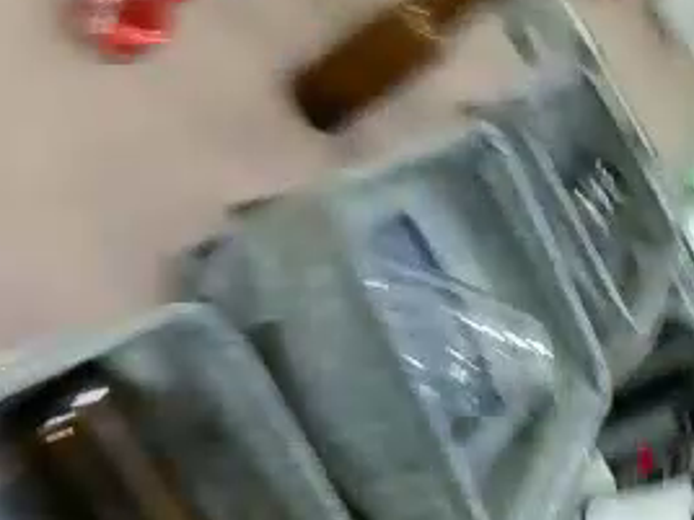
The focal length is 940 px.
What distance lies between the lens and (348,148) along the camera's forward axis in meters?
0.696

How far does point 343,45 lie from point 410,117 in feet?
0.551

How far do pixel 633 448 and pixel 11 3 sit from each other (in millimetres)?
1863

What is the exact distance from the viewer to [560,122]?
997 millimetres

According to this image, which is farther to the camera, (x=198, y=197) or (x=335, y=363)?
(x=198, y=197)

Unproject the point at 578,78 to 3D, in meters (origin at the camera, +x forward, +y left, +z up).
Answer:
(0.976, -0.248, 0.196)

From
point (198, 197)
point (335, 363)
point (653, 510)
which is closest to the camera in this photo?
point (335, 363)

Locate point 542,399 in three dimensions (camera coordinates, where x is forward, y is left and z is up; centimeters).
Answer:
(68.2, -14.6, -10.2)

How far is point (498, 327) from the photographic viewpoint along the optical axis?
67.6 cm

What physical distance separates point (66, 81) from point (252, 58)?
18.1cm

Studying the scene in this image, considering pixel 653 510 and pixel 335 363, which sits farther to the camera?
pixel 653 510

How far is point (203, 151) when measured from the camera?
1.854 ft

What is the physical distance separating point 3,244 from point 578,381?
437 millimetres

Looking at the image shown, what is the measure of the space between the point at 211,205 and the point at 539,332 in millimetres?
282

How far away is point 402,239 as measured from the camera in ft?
2.236

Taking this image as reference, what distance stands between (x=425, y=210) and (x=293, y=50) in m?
0.156

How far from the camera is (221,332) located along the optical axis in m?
0.397

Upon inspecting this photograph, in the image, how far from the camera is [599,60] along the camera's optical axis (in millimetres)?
1776

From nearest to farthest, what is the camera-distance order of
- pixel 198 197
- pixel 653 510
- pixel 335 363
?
pixel 335 363 < pixel 198 197 < pixel 653 510

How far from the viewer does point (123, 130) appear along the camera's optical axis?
1.700 feet

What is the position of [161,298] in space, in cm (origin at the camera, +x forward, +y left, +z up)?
(48.5, 9.7, -2.0)

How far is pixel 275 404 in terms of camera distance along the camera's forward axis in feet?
1.324
